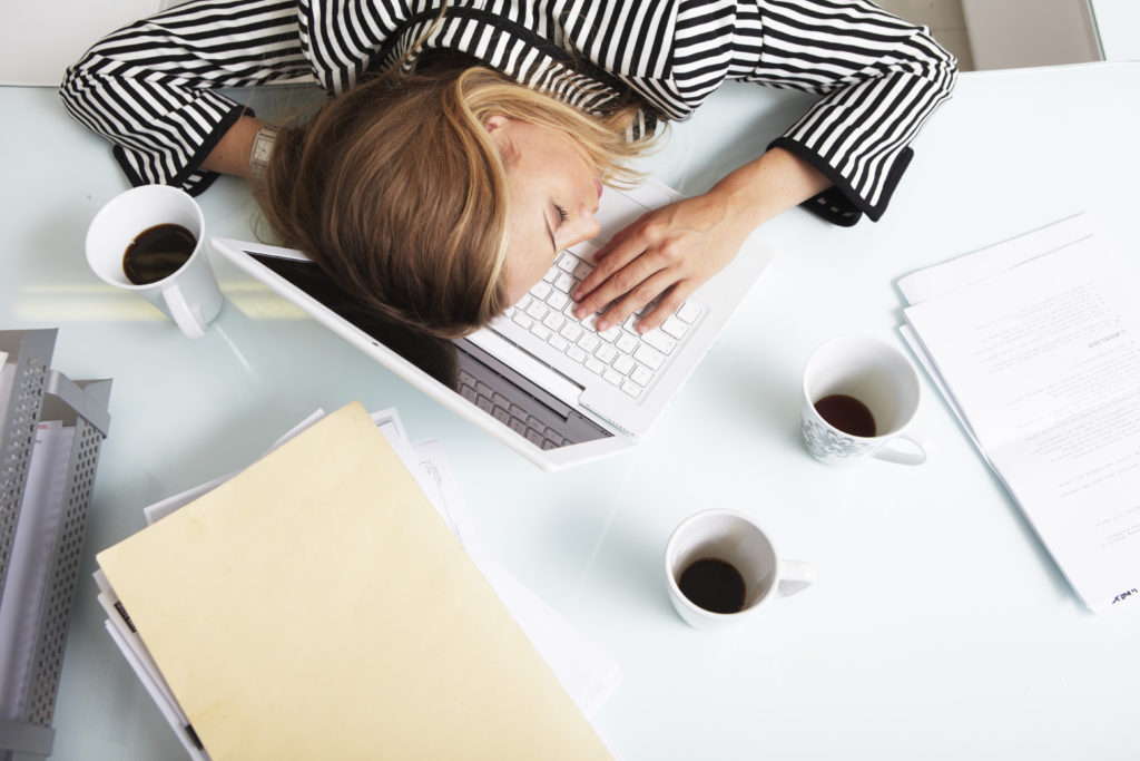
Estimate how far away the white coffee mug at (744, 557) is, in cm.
66.4
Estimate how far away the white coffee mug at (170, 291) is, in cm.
78.1
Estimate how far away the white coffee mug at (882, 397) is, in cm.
72.0
